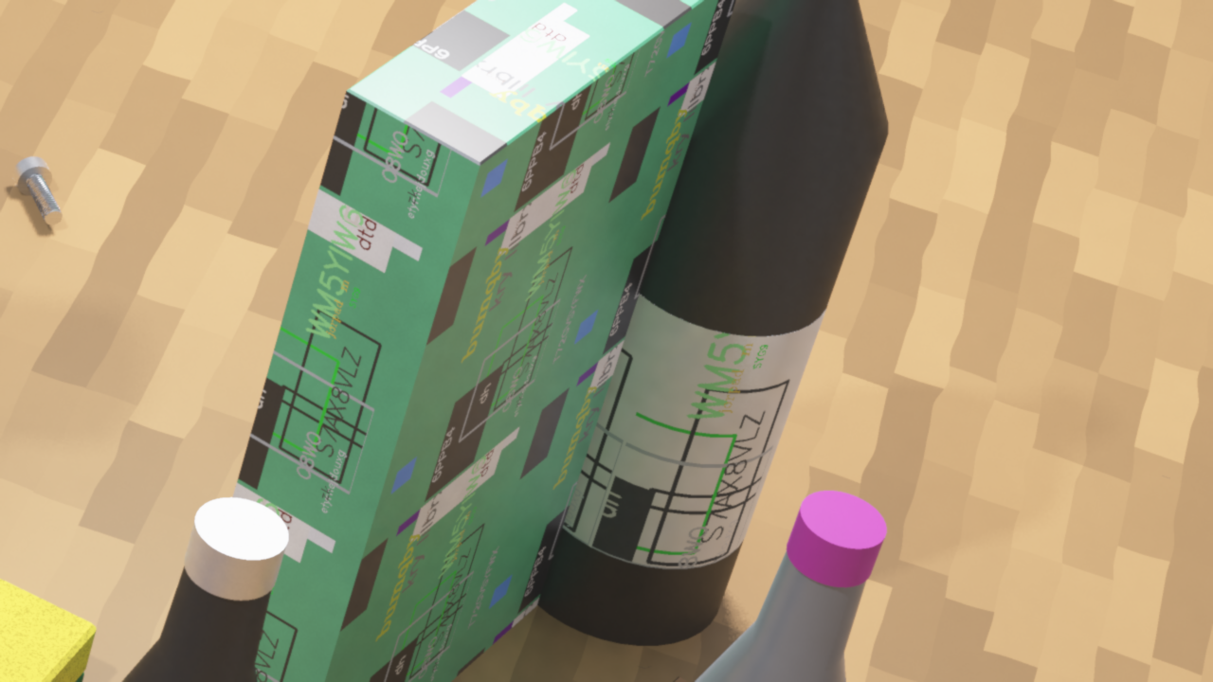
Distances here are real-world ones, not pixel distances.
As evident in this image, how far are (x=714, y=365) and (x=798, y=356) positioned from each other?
3.7 centimetres

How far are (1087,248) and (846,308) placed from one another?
14.7 centimetres

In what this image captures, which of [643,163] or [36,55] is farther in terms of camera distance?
[36,55]

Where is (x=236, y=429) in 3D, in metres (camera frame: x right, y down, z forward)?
(-0.148, 0.035, 2.015)

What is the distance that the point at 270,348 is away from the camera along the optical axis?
2064 millimetres

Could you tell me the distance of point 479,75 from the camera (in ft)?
5.571

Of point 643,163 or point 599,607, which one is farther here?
point 599,607

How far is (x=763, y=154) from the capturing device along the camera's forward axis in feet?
6.025

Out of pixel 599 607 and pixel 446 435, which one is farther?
pixel 599 607

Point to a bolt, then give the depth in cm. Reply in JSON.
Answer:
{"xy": [37, 186], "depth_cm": 209.4}

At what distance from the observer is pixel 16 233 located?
208.2 cm

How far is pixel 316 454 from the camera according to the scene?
1743mm

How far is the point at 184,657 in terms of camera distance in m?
1.603

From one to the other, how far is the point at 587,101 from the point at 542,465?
8.32 inches

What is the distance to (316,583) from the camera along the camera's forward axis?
176.8 centimetres

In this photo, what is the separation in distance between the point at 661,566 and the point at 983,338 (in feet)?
1.014

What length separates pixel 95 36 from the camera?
2.214 m

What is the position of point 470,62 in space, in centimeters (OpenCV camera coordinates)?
(-4.6, -9.4, 170.3)
